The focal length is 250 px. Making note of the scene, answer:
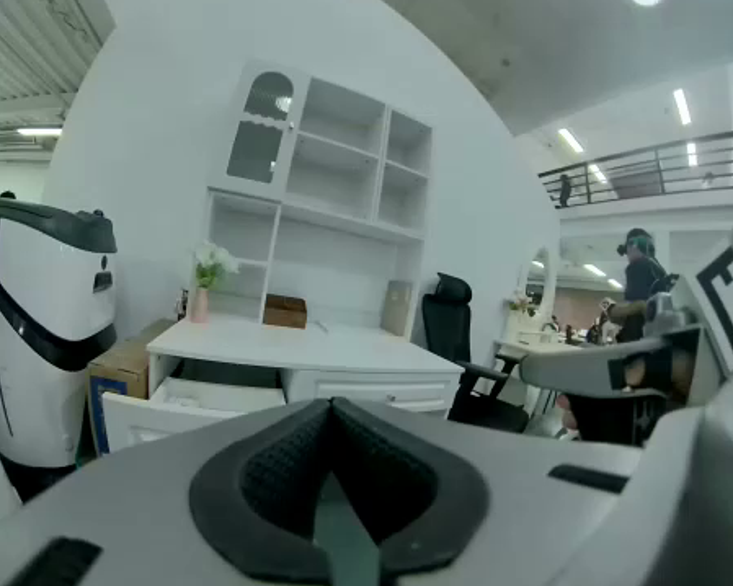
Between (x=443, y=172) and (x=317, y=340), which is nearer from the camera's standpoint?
(x=317, y=340)

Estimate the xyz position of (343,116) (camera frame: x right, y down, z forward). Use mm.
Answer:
(-98, -944, 1140)

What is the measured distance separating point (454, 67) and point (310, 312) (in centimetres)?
216.8

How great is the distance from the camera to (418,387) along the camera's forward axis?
0.80 m

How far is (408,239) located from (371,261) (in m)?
0.24

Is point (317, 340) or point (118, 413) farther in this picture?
point (317, 340)

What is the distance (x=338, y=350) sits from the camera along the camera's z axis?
0.82 metres

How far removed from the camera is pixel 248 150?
794 mm

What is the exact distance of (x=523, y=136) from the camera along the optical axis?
8.456ft

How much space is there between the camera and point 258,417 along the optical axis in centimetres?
8.4

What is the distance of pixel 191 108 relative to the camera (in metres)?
0.84

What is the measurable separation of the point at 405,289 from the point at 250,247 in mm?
787

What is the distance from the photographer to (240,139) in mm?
774

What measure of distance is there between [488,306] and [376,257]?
40.37 inches

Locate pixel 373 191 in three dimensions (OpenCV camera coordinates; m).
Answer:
(0.036, -0.456, 1.063)

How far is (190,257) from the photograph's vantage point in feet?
3.13

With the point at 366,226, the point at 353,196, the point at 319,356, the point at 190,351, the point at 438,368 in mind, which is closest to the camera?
the point at 190,351

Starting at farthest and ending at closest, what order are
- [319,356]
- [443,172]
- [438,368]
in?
1. [443,172]
2. [438,368]
3. [319,356]

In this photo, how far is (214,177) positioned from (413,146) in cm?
108.3

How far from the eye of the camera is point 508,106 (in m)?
2.64

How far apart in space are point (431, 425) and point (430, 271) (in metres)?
1.48

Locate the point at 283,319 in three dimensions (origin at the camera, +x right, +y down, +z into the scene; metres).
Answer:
(-0.344, 0.111, 0.981)
